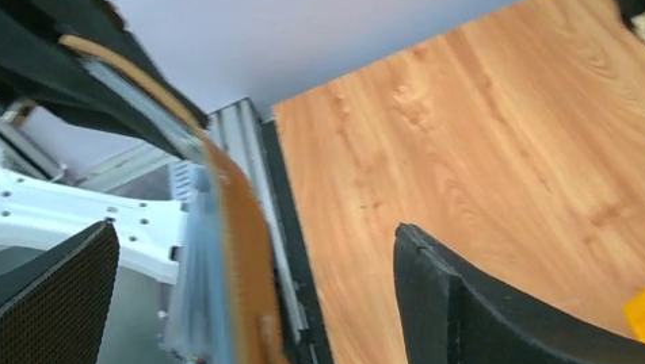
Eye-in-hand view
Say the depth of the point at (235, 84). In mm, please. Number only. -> 792
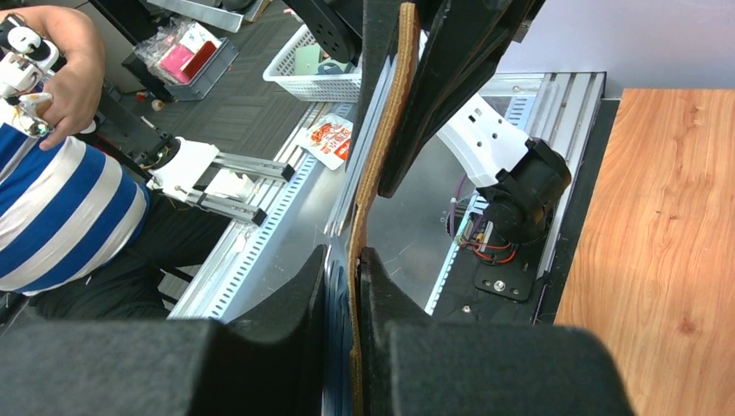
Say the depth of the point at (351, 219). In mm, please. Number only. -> 110
